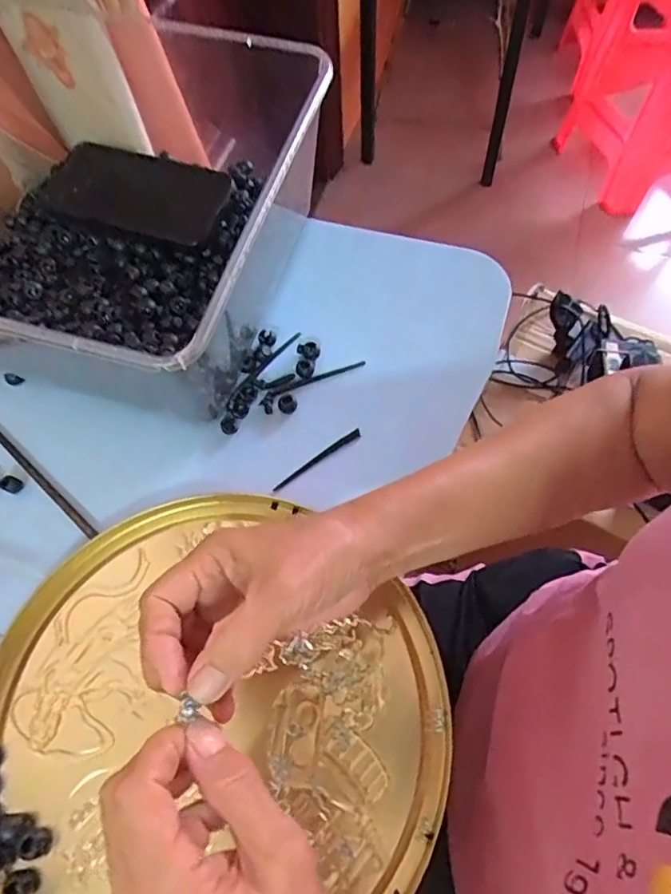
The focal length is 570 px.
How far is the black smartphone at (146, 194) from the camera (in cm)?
51.6
